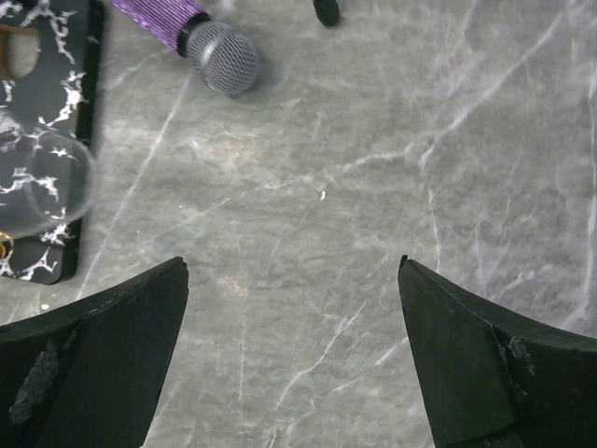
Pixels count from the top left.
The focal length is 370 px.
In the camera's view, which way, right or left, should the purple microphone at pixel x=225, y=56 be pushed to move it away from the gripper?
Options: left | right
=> left
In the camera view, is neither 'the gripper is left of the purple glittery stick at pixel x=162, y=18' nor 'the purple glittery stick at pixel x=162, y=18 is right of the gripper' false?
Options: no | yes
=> no
